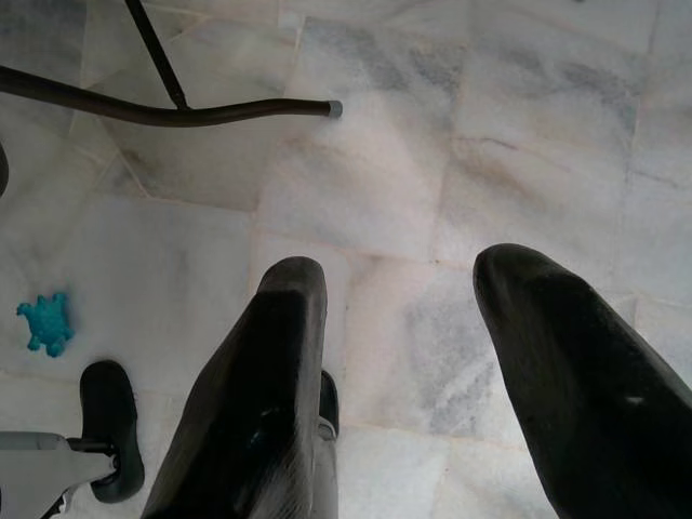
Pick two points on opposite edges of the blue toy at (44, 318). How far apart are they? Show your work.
Real size ≈ 9.3 cm
Opposite edges: (41, 294), (51, 357)
Apparent size = sqrt((51 - 41)^2 + (357 - 294)^2) = 64 px
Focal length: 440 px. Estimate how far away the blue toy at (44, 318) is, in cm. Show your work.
Distance = focal length * real size / apparent size = 440 * 9.3 / 64 = 63.9 cm
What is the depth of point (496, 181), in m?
0.687
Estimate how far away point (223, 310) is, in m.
0.655
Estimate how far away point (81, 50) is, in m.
0.698
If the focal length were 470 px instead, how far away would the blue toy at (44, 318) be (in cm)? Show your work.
Distance = focal length * real size / apparent size = 470 * 9.3 / 64 = 68.3 cm
